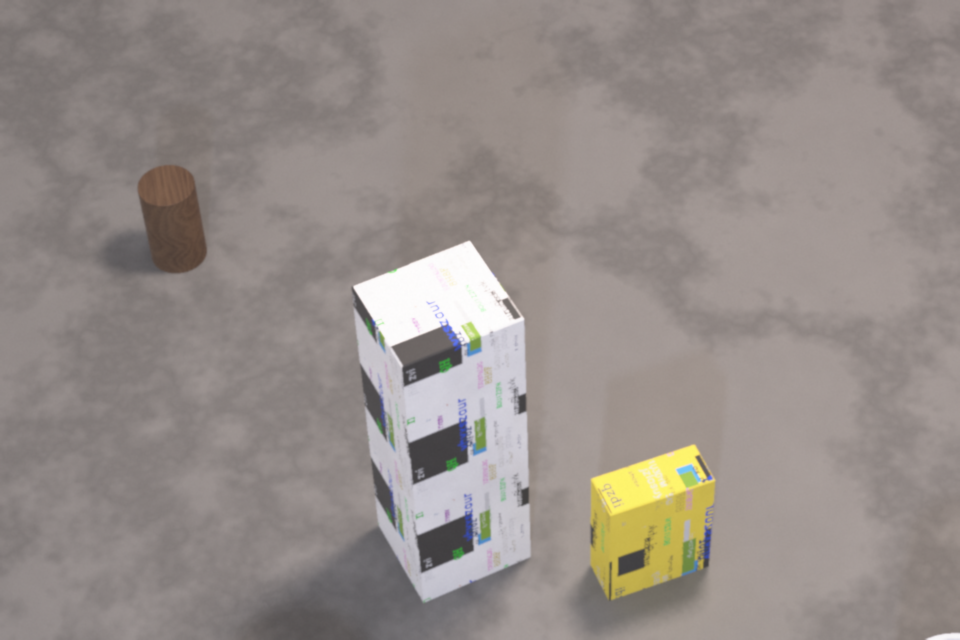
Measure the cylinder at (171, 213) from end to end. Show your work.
Real size: about 7.6 cm
Endpoints: (162, 166), (183, 272)
Apparent size = sqrt((183 - 162)^2 + (272 - 166)^2) = 108 px
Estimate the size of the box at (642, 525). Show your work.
Real size: about 7.7 cm
Endpoints: (591, 542), (713, 502)
Apparent size = sqrt((713 - 591)^2 + (542 - 502)^2) = 128 px
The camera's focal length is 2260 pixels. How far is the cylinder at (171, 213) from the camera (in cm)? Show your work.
Distance from the camera = focal length * real size / apparent size = 2260 * 7.6 / 108 = 159.0 cm
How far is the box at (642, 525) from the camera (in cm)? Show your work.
Distance from the camera = focal length * real size / apparent size = 2260 * 7.7 / 128 = 136.0 cm
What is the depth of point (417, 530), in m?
1.316
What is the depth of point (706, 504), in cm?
133.2
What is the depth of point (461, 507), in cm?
132.1
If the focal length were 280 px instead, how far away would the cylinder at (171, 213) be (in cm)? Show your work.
Distance from the camera = focal length * real size / apparent size = 280 * 7.6 / 108 = 19.7 cm
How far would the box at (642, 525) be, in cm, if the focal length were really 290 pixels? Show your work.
Distance from the camera = focal length * real size / apparent size = 290 * 7.7 / 128 = 17.4 cm
